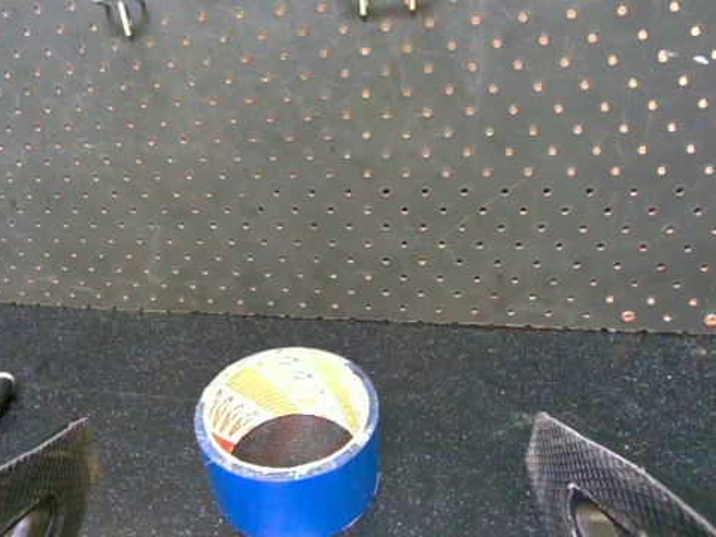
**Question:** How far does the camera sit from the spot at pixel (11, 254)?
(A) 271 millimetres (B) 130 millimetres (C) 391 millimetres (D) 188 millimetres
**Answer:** C

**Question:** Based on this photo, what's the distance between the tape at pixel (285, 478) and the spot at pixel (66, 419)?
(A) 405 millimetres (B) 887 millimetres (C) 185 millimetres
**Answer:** C

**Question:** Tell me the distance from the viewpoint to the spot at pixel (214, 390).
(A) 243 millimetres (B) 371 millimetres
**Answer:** A

